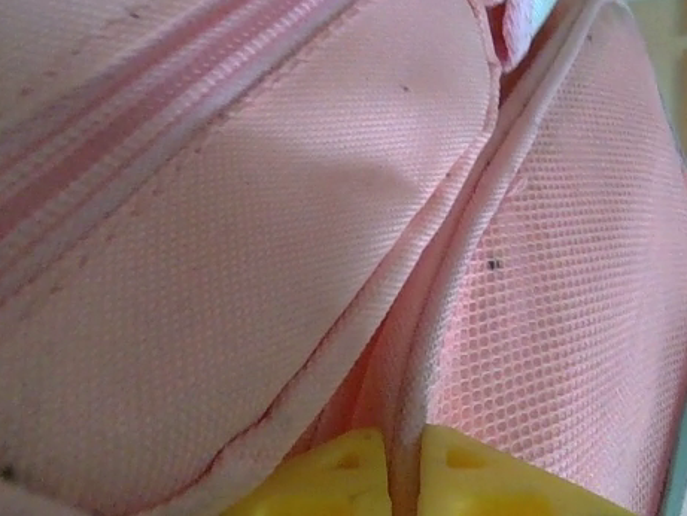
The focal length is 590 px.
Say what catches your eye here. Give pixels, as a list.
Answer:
- backpack [209, 230]

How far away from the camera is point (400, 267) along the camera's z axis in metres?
0.10

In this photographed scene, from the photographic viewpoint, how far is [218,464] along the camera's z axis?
0.07 meters

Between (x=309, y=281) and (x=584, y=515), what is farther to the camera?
(x=309, y=281)

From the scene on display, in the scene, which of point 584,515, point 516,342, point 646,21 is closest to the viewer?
point 584,515

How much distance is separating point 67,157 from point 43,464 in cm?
3.4

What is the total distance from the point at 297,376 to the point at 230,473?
16 mm

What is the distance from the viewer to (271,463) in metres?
0.08

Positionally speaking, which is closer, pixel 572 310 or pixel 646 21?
pixel 572 310

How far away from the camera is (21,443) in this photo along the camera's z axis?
62 mm

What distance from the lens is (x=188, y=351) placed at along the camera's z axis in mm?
74

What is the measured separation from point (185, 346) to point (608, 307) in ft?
0.33

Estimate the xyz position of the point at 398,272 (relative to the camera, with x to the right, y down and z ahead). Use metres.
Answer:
(0.009, 0.002, 0.099)

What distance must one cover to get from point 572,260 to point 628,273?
0.083ft

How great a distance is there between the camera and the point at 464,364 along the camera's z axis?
0.10 metres

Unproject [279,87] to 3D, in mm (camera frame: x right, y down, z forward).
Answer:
(-10, -26, 89)

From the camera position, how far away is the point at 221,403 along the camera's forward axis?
76mm

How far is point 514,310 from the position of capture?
11.2cm
